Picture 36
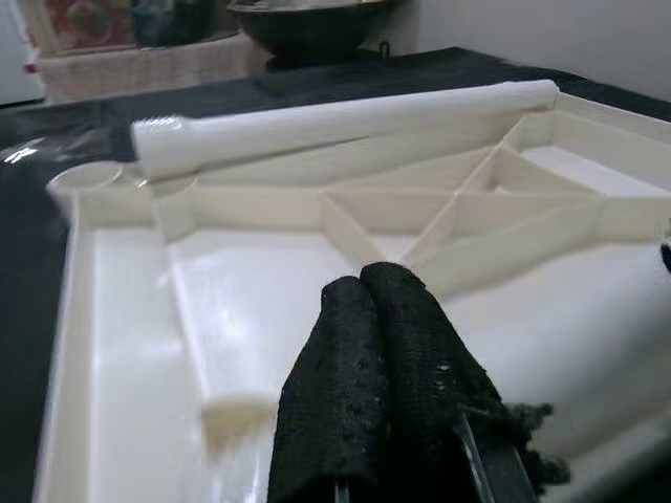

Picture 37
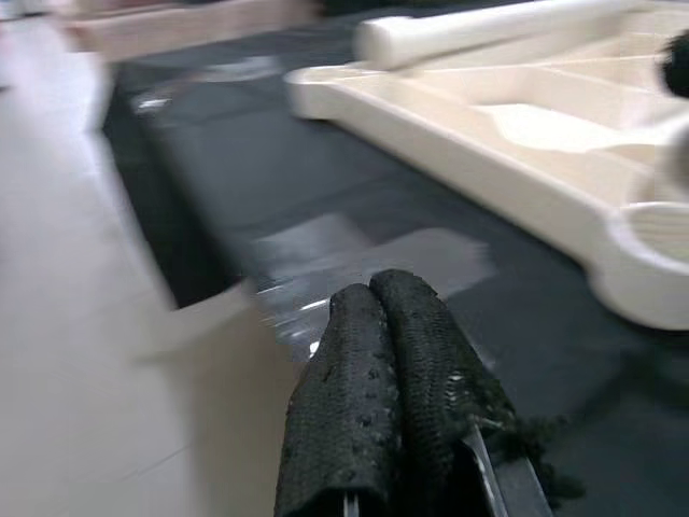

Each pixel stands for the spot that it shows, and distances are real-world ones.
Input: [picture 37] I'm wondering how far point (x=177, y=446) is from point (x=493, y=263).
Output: Roughly 0.811 metres
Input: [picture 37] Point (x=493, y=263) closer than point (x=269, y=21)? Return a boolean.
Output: True
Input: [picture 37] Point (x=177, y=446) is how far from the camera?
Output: Roughly 0.835 metres
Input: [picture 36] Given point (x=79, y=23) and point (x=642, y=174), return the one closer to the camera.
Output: Point (x=642, y=174)
